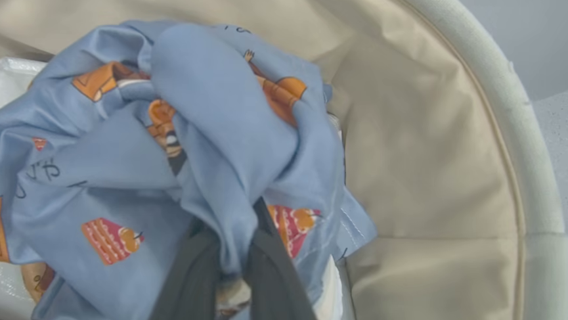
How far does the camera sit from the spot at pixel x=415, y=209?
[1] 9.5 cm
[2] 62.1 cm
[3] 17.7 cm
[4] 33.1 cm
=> 3
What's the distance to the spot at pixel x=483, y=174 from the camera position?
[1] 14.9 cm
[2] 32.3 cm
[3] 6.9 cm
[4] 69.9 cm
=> 1
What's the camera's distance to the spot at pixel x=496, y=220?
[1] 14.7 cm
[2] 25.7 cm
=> 1
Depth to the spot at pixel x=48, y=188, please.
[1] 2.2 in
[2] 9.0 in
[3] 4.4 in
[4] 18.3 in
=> 3
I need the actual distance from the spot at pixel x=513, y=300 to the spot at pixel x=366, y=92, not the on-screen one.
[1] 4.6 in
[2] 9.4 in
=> 1
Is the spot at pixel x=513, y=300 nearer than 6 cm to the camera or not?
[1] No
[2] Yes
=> 1
